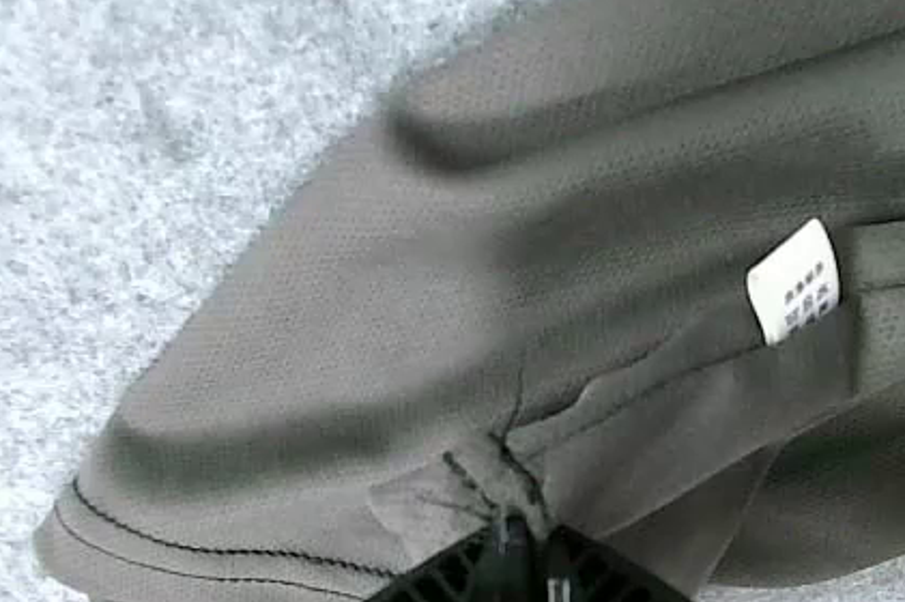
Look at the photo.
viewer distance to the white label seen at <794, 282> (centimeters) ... 16.7
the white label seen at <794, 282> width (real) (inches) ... 0.6
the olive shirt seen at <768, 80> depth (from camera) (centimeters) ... 15.4
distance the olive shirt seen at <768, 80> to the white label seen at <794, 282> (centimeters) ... 3.4
